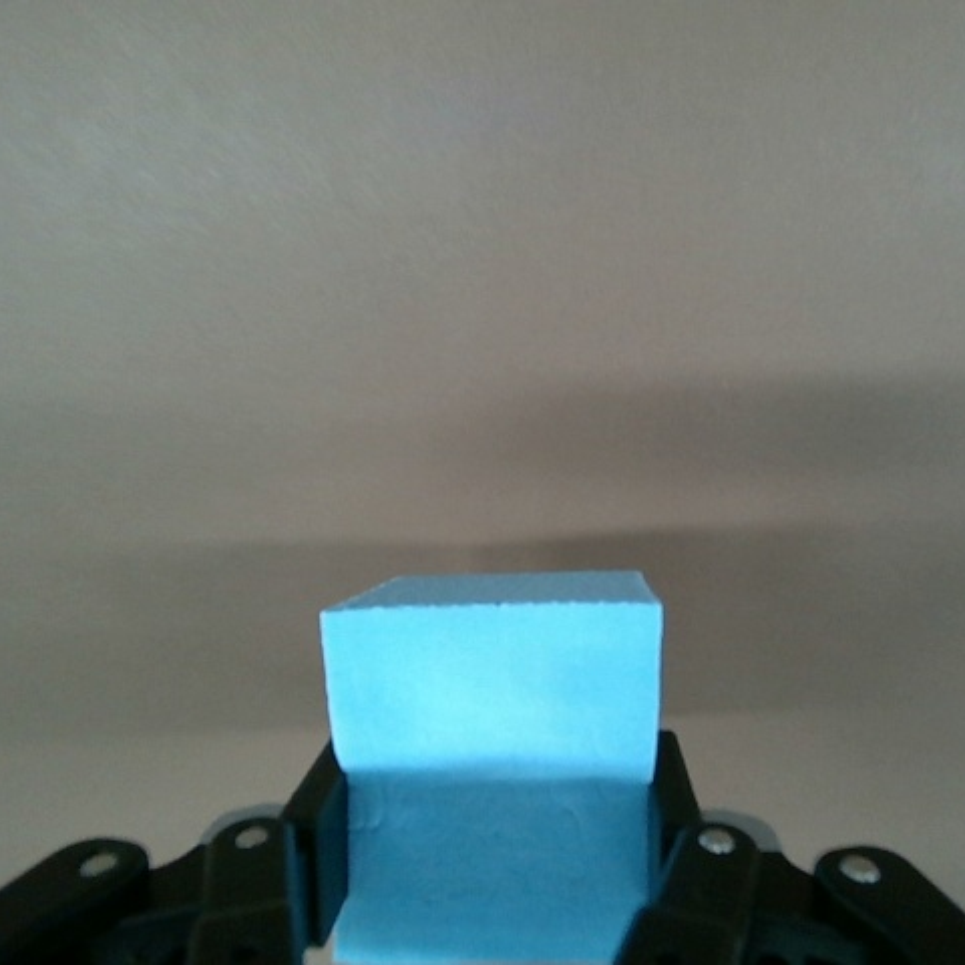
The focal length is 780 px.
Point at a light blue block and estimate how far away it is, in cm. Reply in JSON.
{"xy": [497, 698], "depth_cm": 13.3}
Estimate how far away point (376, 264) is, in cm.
22.8
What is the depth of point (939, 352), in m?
0.240
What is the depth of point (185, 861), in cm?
11.4
